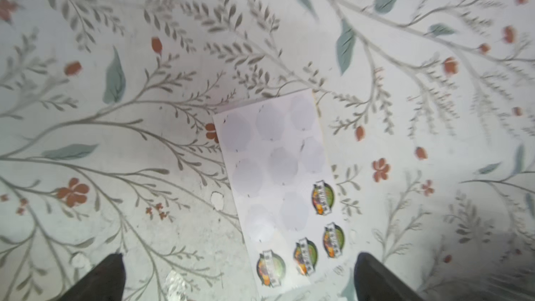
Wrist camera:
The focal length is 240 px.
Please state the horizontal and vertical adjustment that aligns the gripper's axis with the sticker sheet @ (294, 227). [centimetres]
Right 3.3 cm / down 3.9 cm
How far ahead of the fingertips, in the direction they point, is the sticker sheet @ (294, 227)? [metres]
0.054 m
